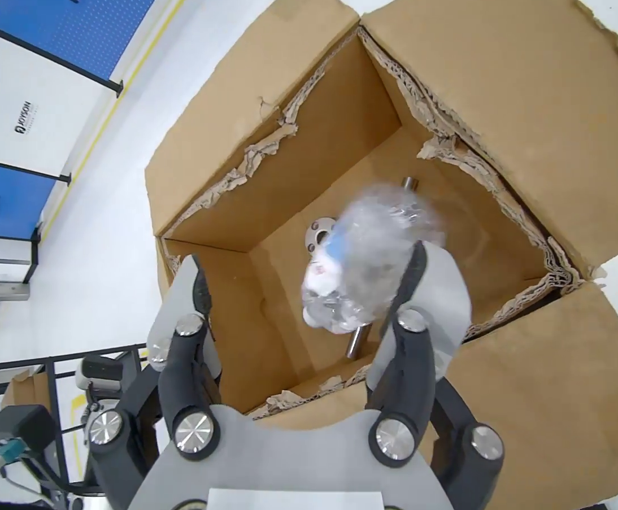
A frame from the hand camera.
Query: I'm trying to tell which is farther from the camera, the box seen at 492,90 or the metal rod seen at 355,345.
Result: the metal rod
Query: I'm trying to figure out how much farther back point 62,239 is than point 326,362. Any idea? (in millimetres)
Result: roughly 2446 mm
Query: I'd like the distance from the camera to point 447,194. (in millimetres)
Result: roughly 298 mm
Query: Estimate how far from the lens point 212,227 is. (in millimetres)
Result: roughly 341 mm
